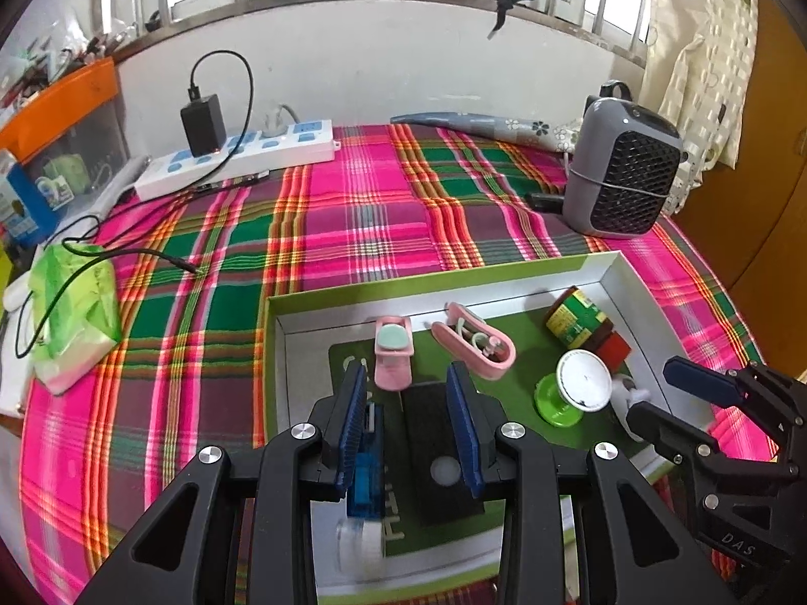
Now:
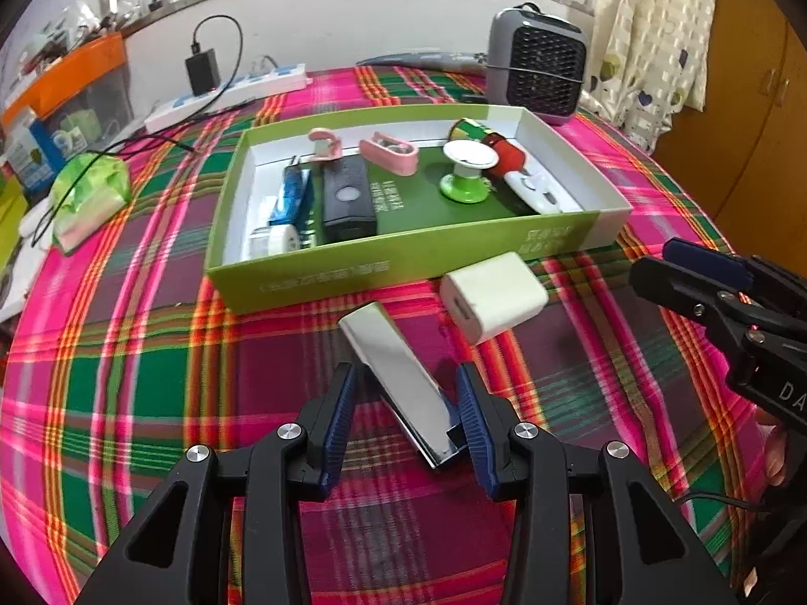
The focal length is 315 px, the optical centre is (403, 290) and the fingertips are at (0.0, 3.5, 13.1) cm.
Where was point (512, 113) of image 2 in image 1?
[605, 260]
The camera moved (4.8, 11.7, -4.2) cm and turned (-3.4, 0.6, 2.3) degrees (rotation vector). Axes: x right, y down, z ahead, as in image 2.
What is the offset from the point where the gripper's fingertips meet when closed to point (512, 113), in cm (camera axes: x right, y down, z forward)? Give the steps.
In image 1: (605, 260)
Lens distortion: too large to triangulate
Estimated depth ≈ 23.7 cm
Right of the camera ≈ 9.7 cm
Down from the camera ≈ -15.7 cm
Offset = (right, down, depth) - fingertips = (9.7, -15.7, 23.7) - (0.0, 3.5, 13.1) = (9.7, -19.2, 10.6) cm
Between the fingers? no
